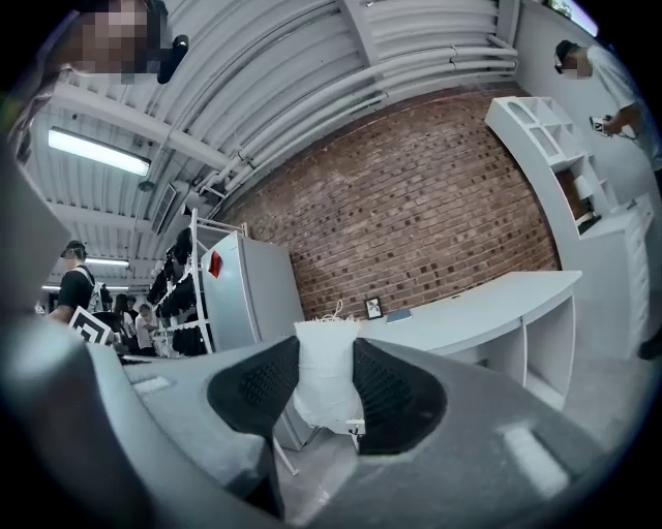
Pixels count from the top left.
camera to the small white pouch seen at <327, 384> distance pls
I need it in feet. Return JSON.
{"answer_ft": 0.3}

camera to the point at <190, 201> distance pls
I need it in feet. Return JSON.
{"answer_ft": 5.2}

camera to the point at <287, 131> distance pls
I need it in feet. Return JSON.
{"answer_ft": 4.2}

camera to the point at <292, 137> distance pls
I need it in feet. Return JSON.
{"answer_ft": 4.1}

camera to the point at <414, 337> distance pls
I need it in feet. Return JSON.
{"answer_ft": 1.8}

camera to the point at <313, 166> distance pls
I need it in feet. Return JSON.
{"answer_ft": 4.6}

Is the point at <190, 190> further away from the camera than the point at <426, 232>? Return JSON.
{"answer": true}

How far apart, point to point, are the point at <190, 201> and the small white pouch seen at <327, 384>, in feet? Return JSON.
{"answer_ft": 8.2}

